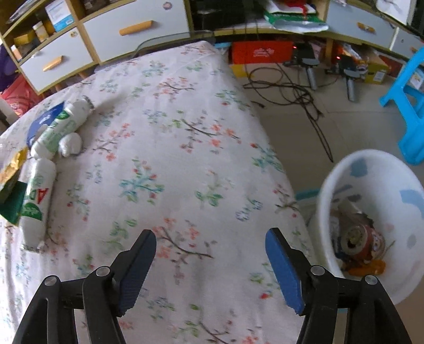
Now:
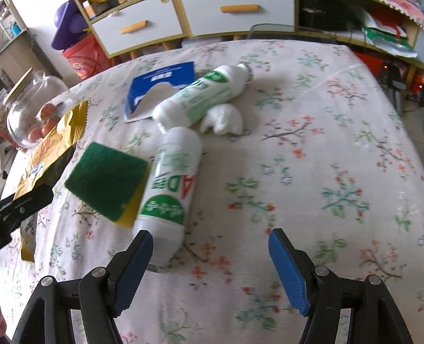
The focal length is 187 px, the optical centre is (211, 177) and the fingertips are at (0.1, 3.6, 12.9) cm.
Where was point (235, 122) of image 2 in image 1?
[73, 145]
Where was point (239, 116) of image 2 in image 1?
[79, 139]
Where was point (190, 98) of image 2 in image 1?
[47, 136]
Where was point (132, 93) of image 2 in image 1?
[28, 136]
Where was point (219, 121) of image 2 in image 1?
[63, 147]
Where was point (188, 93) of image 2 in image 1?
[46, 132]
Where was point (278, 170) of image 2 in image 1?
[95, 173]
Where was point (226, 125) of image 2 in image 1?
[67, 149]
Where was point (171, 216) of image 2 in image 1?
[32, 215]
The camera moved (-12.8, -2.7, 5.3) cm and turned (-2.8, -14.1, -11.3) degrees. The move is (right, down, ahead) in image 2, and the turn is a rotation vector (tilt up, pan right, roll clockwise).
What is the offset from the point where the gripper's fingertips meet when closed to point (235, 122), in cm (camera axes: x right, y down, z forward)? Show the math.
In image 1: (73, 145)
Lens distortion: too large to triangulate
Depth by eye ≈ 15.3 cm
Right of the camera ≈ 2.1 cm
Down from the camera ≈ -4.7 cm
Offset = (right, down, depth) - fingertips = (2.1, -4.7, 15.3) - (0.1, 3.6, 12.9) = (2.0, -8.3, 2.4) cm
Between the fingers? no
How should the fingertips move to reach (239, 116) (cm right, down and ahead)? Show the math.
In image 1: (79, 139)
Lens distortion: too large to triangulate
Depth by eye ≈ 15.6 cm
Right of the camera ≈ 2.4 cm
Down from the camera ≈ -5.3 cm
Offset = (right, down, depth) - fingertips = (2.4, -5.3, 15.6) - (0.1, 3.6, 12.9) = (2.3, -8.9, 2.7) cm
Between the fingers? no
